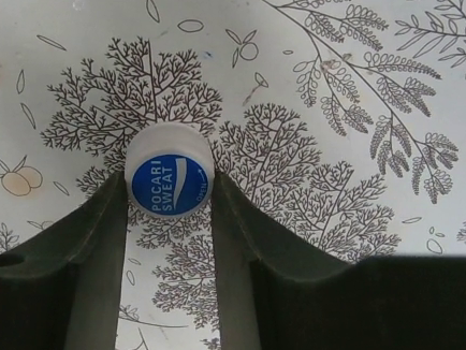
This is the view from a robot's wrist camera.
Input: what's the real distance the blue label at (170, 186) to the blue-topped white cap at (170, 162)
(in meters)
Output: 0.008 m.
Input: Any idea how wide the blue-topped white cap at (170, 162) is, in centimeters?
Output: 2.8 cm.
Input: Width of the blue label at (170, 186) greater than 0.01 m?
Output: Yes.
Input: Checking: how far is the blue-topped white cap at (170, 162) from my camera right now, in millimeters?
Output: 130 mm.
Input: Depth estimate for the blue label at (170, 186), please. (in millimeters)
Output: 133 mm.
